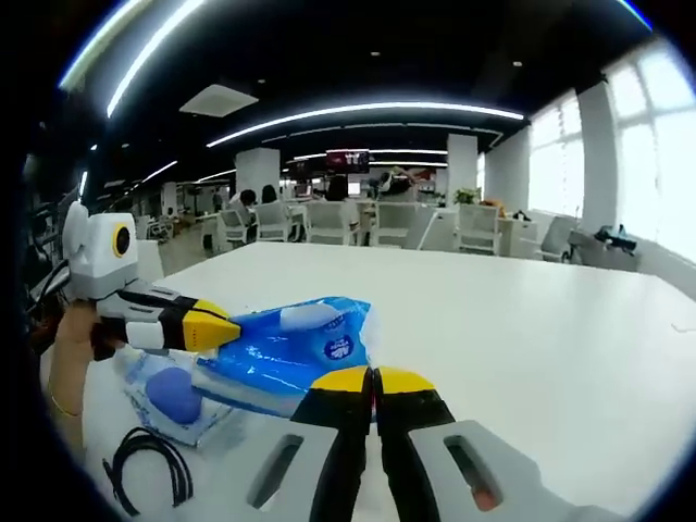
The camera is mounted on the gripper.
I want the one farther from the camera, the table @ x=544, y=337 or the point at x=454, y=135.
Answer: My answer is the point at x=454, y=135.
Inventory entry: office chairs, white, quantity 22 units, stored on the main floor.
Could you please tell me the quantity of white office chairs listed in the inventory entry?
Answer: 22 units
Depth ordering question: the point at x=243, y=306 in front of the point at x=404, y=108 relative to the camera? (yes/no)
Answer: yes
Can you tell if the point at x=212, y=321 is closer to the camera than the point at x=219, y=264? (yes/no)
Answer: yes
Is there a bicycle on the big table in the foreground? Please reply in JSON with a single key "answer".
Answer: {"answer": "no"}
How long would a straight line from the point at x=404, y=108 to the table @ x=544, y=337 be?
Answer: Just about 500 centimeters.
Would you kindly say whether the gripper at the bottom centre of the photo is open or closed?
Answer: It is closed.
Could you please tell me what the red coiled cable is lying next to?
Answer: The coiled cable is actually black, and it lies next to a clear plastic package with a blue item inside.
